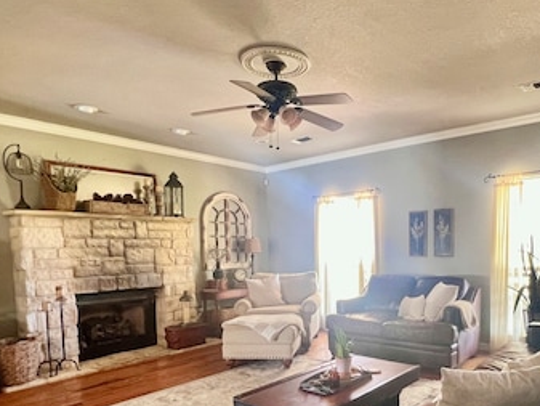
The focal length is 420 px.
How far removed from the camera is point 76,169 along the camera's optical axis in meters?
5.50

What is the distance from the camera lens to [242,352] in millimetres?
4502

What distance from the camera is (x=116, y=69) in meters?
3.75

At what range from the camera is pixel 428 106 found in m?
4.35

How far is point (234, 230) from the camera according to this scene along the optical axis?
23.2 ft

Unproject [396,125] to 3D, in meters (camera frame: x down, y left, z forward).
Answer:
(-0.89, -1.55, 5.09)

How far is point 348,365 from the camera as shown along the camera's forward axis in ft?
8.81

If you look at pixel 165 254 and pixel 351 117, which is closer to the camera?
pixel 351 117

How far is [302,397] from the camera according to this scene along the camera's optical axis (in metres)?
2.48

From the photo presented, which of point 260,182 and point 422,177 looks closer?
point 422,177

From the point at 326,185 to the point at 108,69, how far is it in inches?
146

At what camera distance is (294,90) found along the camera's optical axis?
328cm

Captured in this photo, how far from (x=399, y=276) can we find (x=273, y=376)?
2.22 meters

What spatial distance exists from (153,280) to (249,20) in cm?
390

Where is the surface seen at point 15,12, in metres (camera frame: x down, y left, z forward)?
(-1.06, 1.44, 2.95)

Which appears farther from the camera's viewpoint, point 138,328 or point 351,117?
point 138,328

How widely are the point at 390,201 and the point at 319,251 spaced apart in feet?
4.68

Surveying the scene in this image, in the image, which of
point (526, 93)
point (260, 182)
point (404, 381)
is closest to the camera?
point (404, 381)

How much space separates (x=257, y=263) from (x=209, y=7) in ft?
16.6

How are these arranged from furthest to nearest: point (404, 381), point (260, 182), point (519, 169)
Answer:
1. point (260, 182)
2. point (519, 169)
3. point (404, 381)

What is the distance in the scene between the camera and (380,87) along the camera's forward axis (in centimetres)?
389

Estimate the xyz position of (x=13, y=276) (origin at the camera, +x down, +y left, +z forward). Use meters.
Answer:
(0.85, 2.70, 4.96)

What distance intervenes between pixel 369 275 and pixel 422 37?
3.70 metres
